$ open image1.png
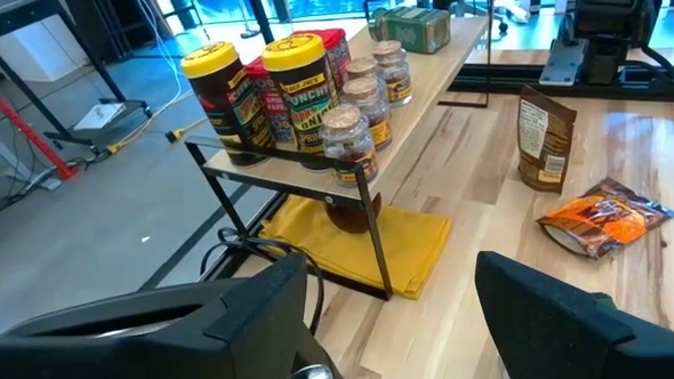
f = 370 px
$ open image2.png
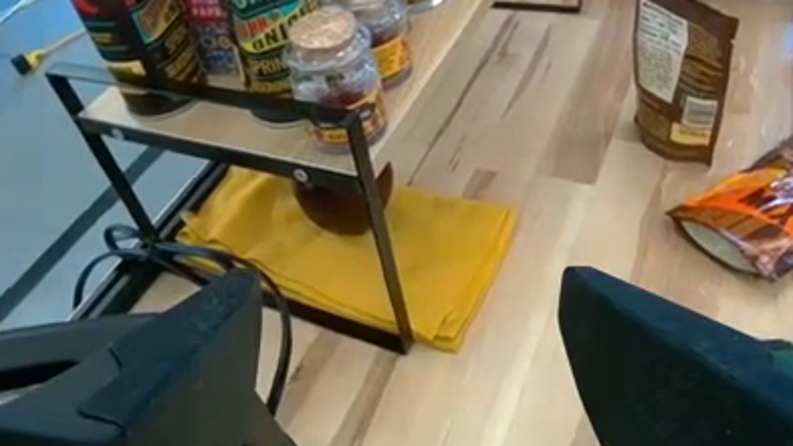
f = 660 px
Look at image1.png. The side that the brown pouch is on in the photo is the right.
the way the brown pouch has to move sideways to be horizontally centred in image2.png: left.
